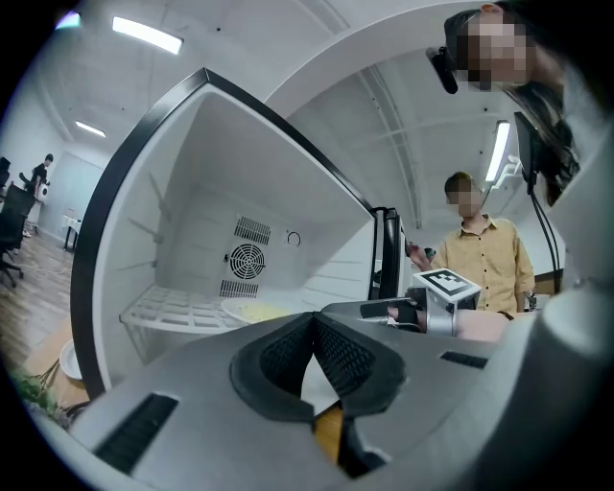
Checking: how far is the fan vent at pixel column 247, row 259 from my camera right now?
30.9 cm from the camera.
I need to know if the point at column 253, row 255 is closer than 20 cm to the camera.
no
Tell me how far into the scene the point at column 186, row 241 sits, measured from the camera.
22.5 cm or so.
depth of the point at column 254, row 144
Looks like 15.6 cm.
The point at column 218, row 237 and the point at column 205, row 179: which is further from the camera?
The point at column 218, row 237 is the farther one.
